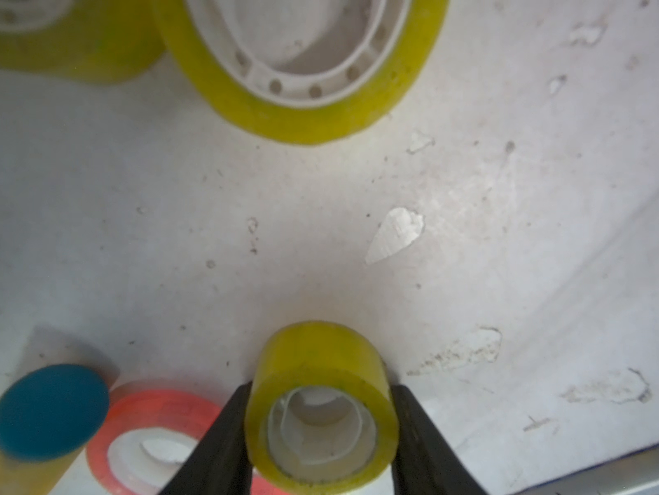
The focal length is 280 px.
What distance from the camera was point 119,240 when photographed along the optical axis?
0.076 meters

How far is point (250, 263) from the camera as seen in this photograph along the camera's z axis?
7.9 cm

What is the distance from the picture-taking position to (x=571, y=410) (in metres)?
0.103

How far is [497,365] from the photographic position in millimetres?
94

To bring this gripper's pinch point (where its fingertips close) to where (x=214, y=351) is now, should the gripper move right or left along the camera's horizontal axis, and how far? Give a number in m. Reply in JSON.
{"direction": "left", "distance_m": 0.036}

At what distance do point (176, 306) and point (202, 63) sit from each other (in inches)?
2.55

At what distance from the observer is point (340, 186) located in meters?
0.072

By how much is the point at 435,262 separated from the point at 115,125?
0.290 ft

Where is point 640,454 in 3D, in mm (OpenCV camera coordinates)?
(140, 87, 128)

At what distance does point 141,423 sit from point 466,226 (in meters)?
0.117

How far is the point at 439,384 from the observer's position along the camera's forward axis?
3.83 inches

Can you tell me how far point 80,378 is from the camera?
0.086 m

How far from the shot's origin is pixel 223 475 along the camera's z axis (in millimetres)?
61

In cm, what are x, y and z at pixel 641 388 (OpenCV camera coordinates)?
(10.9, 4.6, 9.9)

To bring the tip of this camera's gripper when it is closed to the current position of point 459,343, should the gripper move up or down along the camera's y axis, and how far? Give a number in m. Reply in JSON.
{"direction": "up", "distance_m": 0.020}

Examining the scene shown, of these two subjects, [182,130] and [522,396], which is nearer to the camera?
[182,130]

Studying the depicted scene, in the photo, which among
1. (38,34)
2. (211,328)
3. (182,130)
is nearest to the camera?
(38,34)

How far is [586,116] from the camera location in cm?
6.6

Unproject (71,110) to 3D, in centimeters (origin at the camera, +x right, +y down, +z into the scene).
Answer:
(-6.1, -3.0, 6.4)

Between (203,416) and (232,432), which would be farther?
(203,416)

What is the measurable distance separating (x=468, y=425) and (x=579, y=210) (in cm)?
7.9

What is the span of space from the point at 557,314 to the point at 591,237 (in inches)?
0.94

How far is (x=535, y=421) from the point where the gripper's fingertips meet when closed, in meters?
0.078

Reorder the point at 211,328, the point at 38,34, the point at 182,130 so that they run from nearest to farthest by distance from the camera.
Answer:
the point at 38,34 → the point at 182,130 → the point at 211,328

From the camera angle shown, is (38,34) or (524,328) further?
(524,328)

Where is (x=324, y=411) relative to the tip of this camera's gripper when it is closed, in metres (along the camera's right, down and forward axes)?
(-0.001, 0.004, 0.002)
